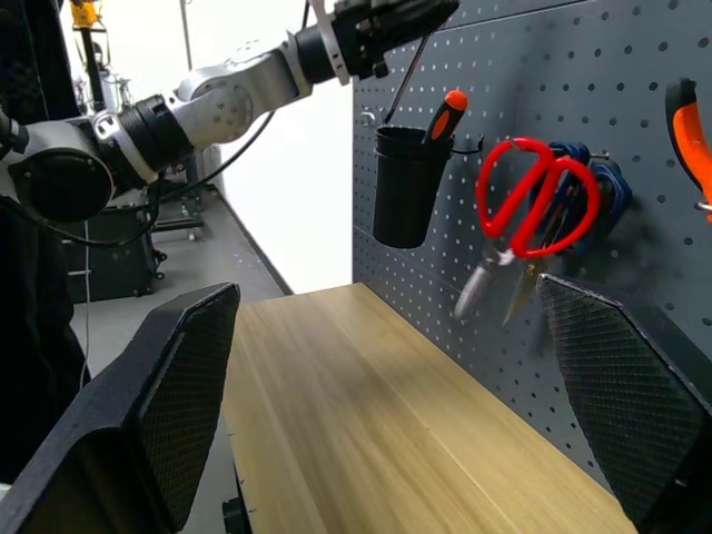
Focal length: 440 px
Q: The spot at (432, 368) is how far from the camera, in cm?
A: 54.7 cm.
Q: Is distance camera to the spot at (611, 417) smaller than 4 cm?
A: No.
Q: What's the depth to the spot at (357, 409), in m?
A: 0.482 m.
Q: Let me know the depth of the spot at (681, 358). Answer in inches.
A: 2.6 in.
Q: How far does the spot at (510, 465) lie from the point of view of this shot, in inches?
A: 16.0 in.
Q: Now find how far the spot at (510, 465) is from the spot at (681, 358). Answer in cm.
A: 39.6 cm.
